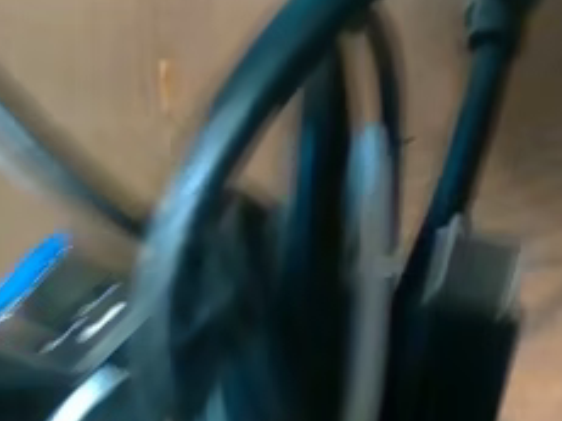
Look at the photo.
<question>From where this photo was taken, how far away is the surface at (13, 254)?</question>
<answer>0.958 m.</answer>
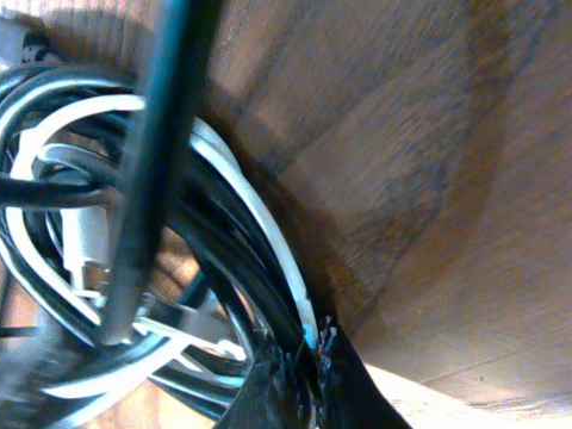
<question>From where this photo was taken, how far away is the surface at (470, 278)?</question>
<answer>0.065 m.</answer>
